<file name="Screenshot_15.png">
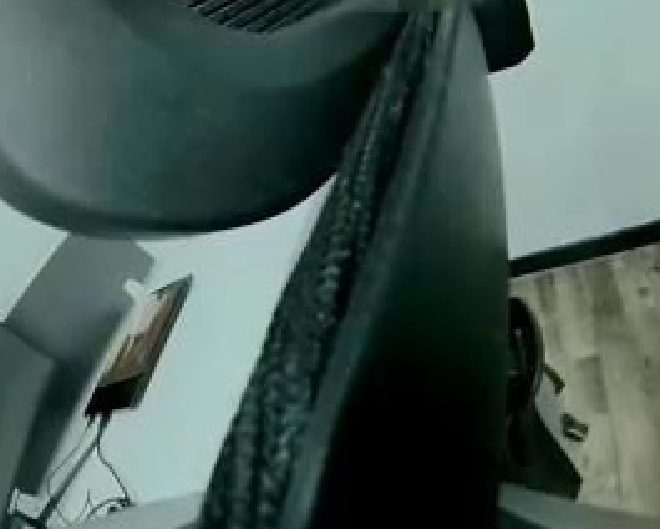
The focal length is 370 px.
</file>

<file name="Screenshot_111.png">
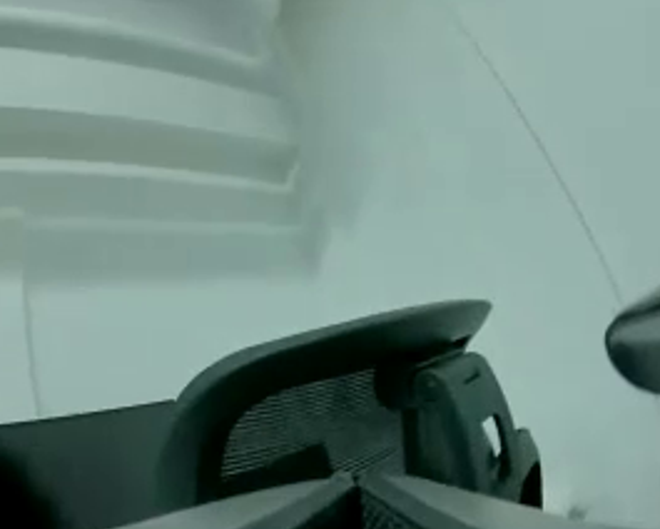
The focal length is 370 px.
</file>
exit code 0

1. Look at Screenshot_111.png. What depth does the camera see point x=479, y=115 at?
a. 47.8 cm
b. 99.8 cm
b.
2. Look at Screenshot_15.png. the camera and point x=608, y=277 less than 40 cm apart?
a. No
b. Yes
a.
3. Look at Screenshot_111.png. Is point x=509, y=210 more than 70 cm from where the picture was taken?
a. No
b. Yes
b.
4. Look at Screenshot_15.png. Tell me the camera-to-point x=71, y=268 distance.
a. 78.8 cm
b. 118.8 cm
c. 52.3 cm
a.
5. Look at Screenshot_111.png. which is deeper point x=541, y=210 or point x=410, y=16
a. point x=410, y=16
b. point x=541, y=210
a.
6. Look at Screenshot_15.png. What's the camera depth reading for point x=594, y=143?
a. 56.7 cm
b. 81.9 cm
b.
